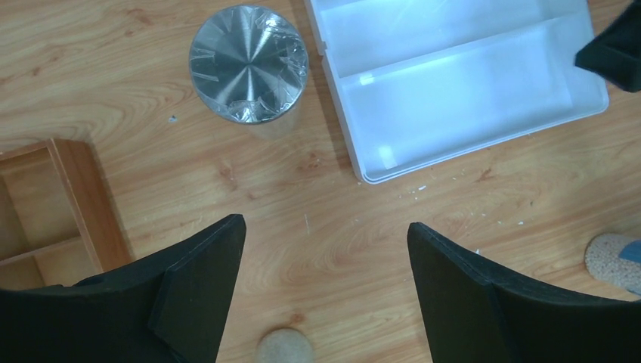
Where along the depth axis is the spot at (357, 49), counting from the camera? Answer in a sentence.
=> Along the camera's viewing axis, the spot at (357, 49) is 34.4 cm out.
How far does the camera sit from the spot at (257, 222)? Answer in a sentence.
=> The z-distance from the camera to the spot at (257, 222) is 34.6 cm.
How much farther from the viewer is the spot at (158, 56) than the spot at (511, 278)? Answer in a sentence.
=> Along the viewing axis, the spot at (158, 56) lies beyond the spot at (511, 278) by 24.6 cm.
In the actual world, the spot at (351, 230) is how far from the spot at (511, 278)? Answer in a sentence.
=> The estimated distance from the spot at (511, 278) to the spot at (351, 230) is 27.6 cm.
